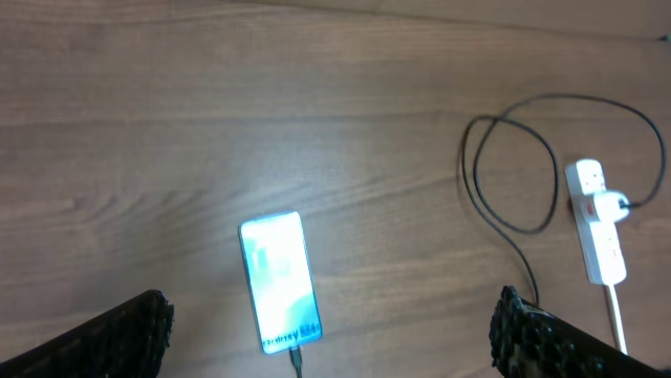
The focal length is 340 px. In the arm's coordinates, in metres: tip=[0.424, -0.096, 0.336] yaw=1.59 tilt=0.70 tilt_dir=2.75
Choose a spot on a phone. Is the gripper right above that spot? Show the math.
Phone: pixel (271, 234)
Spot straight below the gripper: (247, 264)
Offset right in the picture ≈ 0.027 m
Offset up in the picture ≈ 0.036 m
Picture right, in the arm's axes = (cos(yaw), sin(yaw)) = (cos(1.59), sin(1.59)) = (-0.019, 1.000)
Picture up, in the arm's axes = (-sin(yaw), cos(yaw)) = (-1.000, -0.019)
Move = offset right × picture right + offset up × picture up = 0.027 × (-0.019, 1.000) + 0.036 × (-1.000, -0.019) = (-0.037, 0.026) m
Target = tip + move = (0.424, -0.096) + (-0.037, 0.026) = (0.387, -0.070) m
Distance to move = √((-0.037)² + 0.026²) = 0.045 m
Lined up (within 0.02 m)? 0.045 ≥ 0.02, so no
